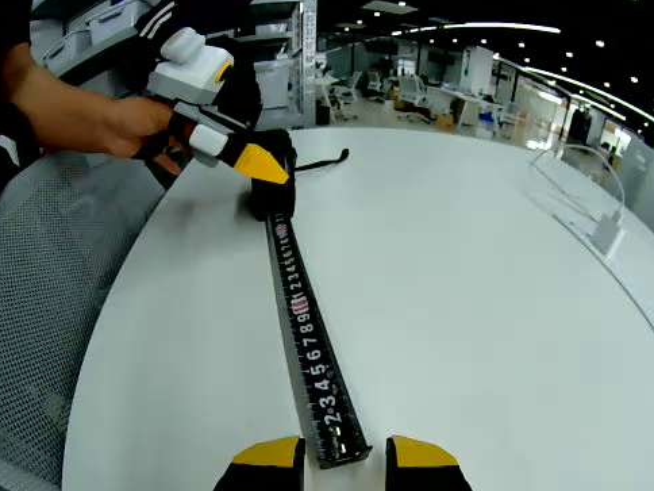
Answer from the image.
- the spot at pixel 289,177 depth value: 269 mm
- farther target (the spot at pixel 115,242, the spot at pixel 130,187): the spot at pixel 130,187
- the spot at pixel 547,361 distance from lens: 152 mm
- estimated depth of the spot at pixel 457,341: 172 mm
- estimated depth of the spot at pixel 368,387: 148 mm
